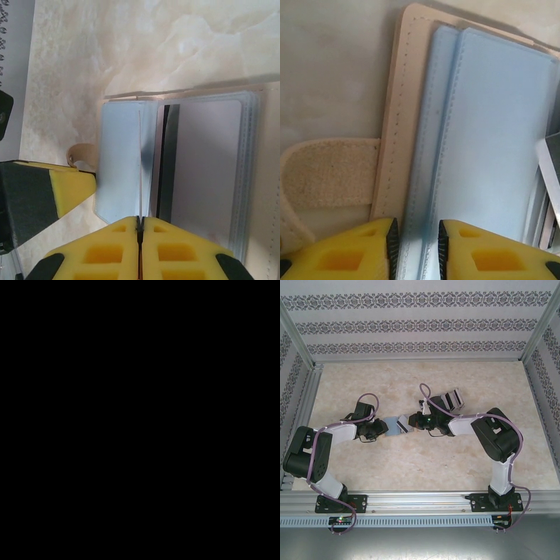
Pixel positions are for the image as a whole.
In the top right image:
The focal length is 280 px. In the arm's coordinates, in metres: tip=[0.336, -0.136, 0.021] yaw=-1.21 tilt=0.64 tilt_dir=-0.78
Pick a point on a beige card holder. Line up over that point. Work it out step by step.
Beige card holder: pixel (399, 99)
Going straight down, the gripper lands at: (413, 228)
Offset right in the picture: about -0.004 m
Offset up in the picture: about 0.044 m
Picture right, in the arm's axes = (cos(yaw), sin(yaw)) = (cos(-1.21), sin(-1.21)) = (0.353, -0.936)
Picture up, in the arm's axes = (-sin(yaw), cos(yaw)) = (0.936, 0.353)
Move = offset right * picture right + offset up * picture up = -0.004 * (0.353, -0.936) + 0.044 * (0.936, 0.353) = (0.040, 0.019) m
Goal = tip + move = (0.336, -0.136) + (0.040, 0.019) = (0.376, -0.117) m
Distance to move = sqrt(0.040^2 + 0.019^2) = 0.044 m
Lined up to begin with (within 0.02 m)? 0.044 >= 0.02, so no
